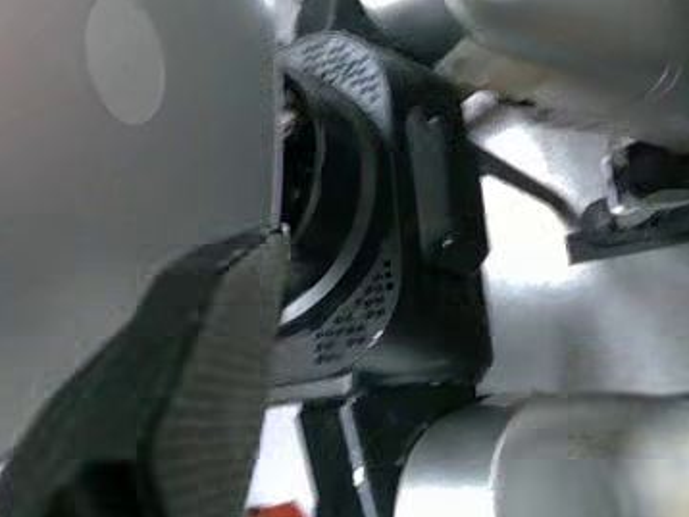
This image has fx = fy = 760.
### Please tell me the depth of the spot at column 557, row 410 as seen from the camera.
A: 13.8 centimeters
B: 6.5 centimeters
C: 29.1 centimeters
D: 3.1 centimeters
C

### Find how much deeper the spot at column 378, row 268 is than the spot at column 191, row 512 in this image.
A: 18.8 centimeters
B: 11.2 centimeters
A

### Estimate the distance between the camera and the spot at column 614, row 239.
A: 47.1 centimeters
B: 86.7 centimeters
B

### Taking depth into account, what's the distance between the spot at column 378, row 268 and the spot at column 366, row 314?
1.6 centimeters

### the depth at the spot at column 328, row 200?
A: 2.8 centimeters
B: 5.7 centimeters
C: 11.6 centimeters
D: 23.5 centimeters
D

